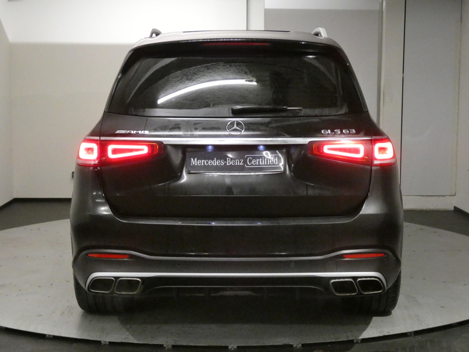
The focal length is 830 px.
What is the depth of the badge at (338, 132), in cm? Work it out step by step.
Endpoints: (321, 131), (355, 131)
Real span ≈ 18.1 cm
Span in pixels = 355 - 321 = 34 px
Depth = focal length · real span / span in pixels = 830 · 18.1 / 34 = 441.9 cm
